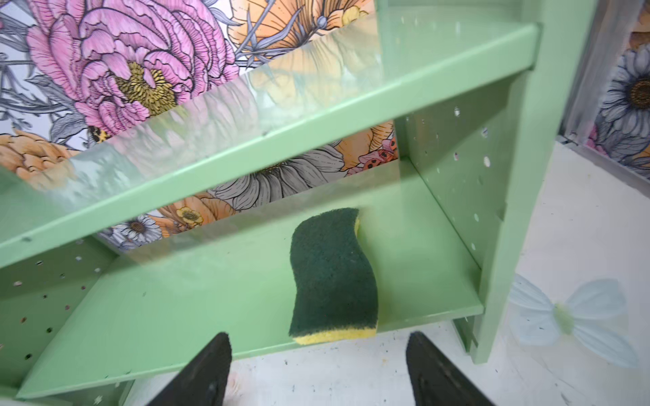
How far left or right should I steer the arm to line up with the wavy dark-green-topped yellow sponge located at [335, 309]? Close to 14 millimetres right.
How far is the wavy dark-green-topped yellow sponge located at [335, 309] from where the picture was taken? Roughly 165 millimetres.
